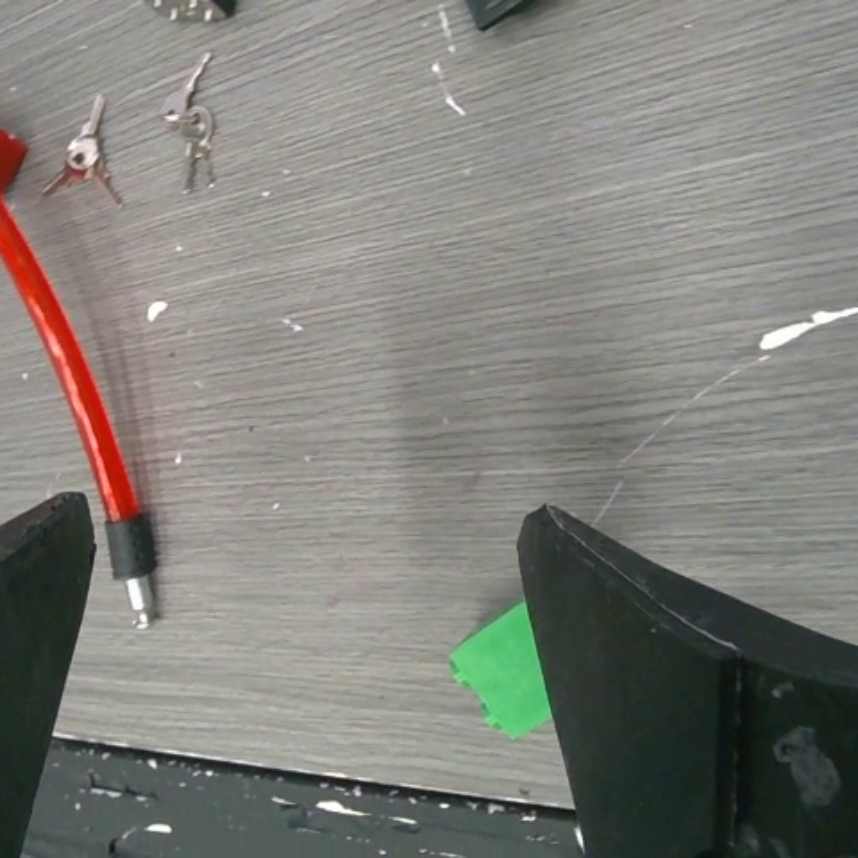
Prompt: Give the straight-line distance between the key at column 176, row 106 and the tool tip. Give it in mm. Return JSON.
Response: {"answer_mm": 224}

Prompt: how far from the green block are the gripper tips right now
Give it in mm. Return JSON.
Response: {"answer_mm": 115}

